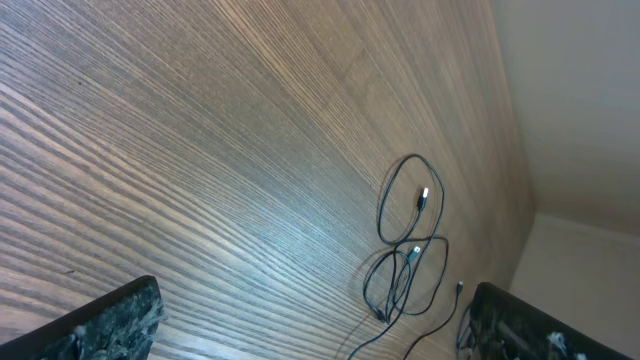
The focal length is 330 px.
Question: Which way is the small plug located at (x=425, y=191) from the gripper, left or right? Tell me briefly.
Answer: Compared with the jaws, the small plug located at (x=425, y=191) is off to the right.

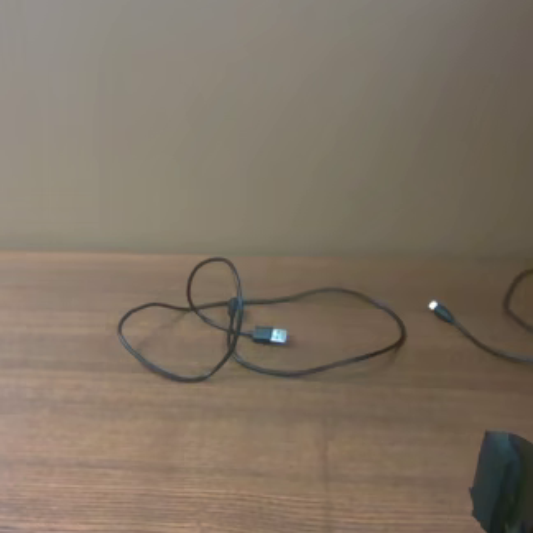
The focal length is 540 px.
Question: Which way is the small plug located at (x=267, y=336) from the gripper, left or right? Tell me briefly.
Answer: Compared with the jaws, the small plug located at (x=267, y=336) is off to the right.

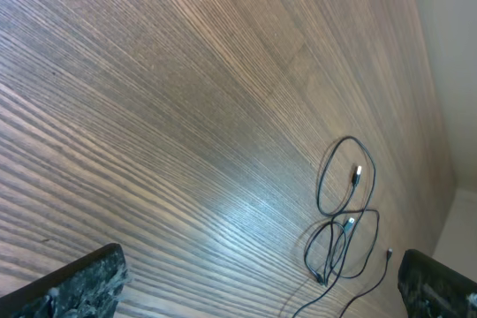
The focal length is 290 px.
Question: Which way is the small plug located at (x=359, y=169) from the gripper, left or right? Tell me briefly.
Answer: Compared with the jaws, the small plug located at (x=359, y=169) is off to the right.

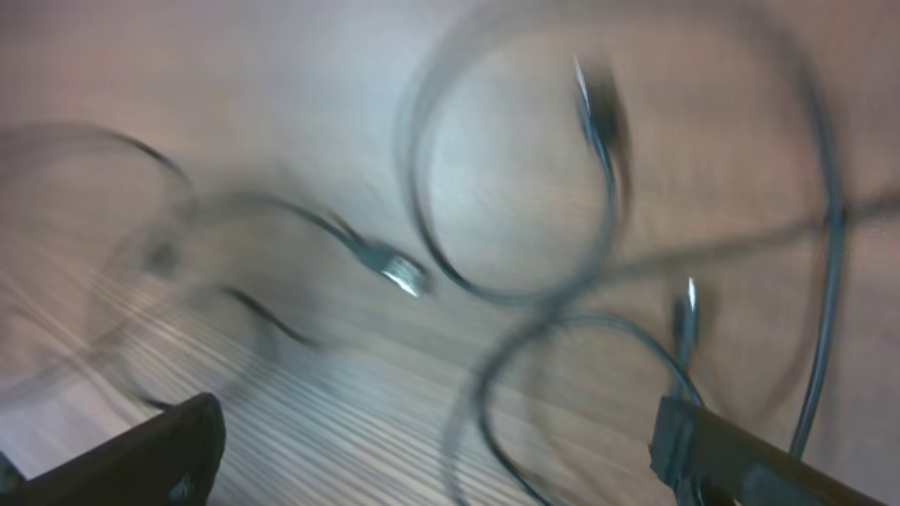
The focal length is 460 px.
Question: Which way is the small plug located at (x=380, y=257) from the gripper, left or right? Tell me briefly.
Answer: Compared with the jaws, the small plug located at (x=380, y=257) is off to the left.

